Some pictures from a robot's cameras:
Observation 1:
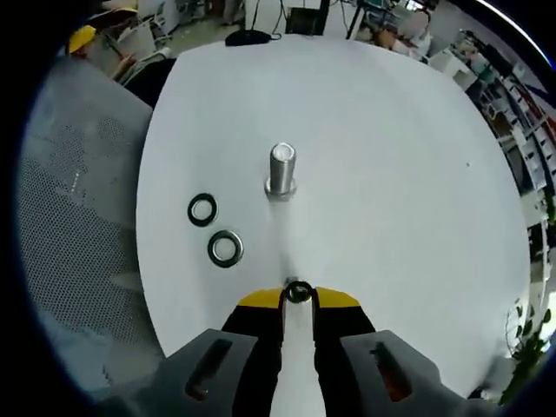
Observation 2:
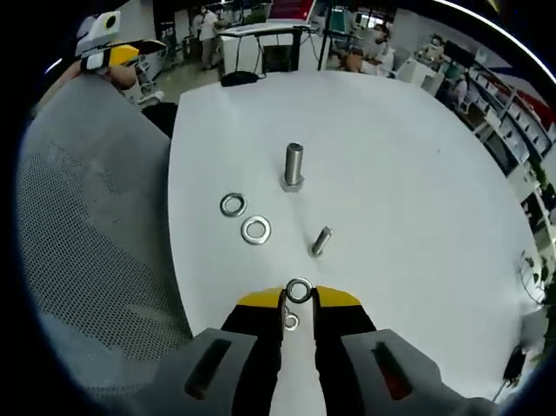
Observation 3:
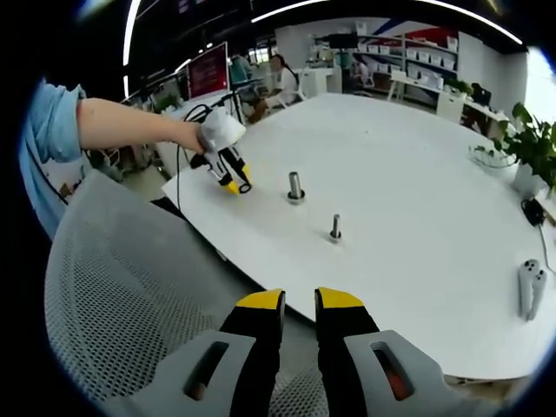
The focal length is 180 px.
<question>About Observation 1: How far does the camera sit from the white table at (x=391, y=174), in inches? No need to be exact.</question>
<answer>It's roughly 9 inches from the lens.</answer>
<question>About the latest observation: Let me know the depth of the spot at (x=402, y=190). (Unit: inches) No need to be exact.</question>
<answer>14 inches.</answer>
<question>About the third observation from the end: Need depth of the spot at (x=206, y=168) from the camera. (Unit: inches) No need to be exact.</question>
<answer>Roughly 8 inches from the viewpoint.</answer>
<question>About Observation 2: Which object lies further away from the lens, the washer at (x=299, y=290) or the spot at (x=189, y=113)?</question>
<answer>The spot at (x=189, y=113), by depth.</answer>
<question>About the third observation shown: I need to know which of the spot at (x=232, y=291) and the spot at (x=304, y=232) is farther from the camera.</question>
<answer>The farther one is the spot at (x=304, y=232).</answer>
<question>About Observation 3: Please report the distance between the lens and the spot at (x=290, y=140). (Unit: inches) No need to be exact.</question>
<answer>23 inches, roughly.</answer>
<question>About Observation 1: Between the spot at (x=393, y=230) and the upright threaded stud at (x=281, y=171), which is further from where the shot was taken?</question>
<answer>I'd go with the spot at (x=393, y=230).</answer>
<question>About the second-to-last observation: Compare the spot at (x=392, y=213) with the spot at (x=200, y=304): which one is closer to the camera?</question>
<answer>The spot at (x=200, y=304) is nearer.</answer>
